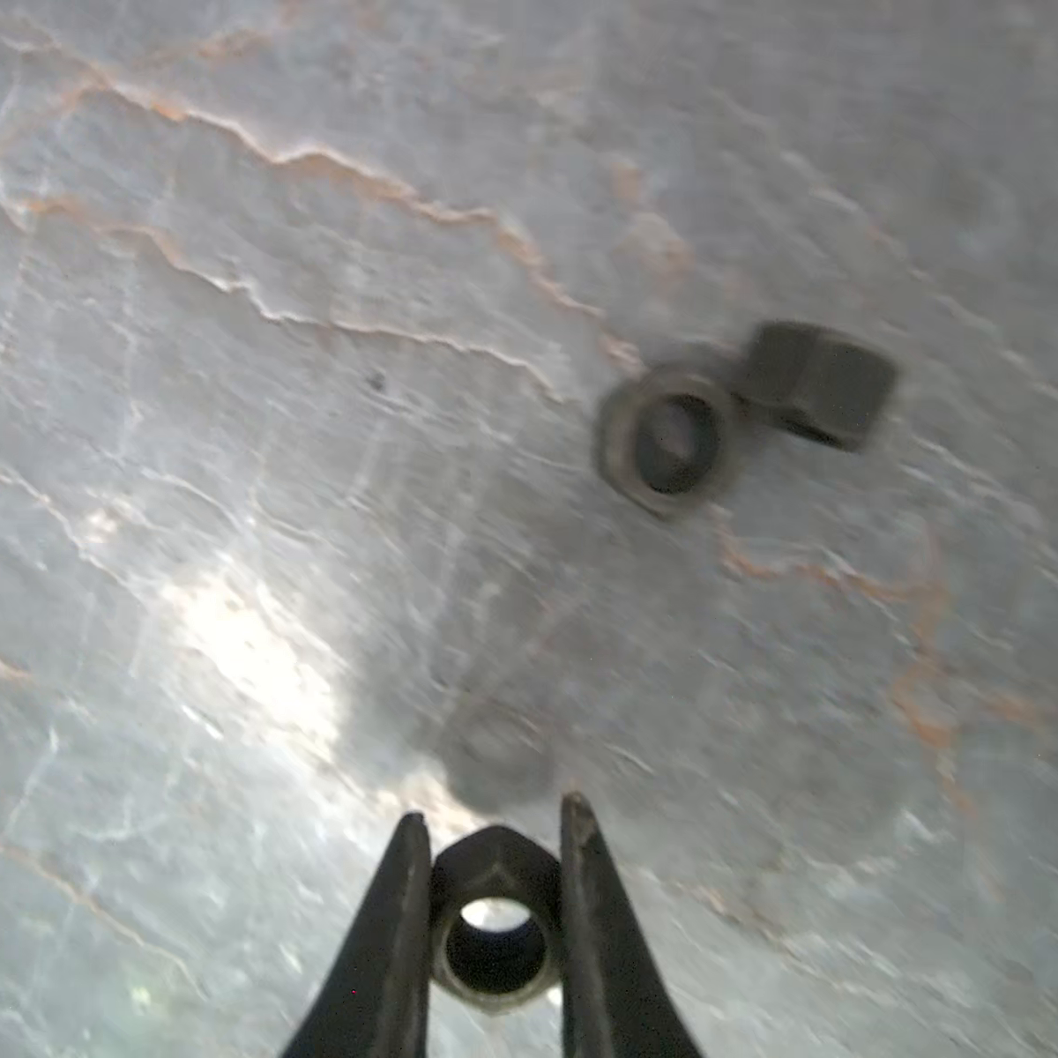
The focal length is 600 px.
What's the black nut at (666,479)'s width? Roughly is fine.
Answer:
2 cm
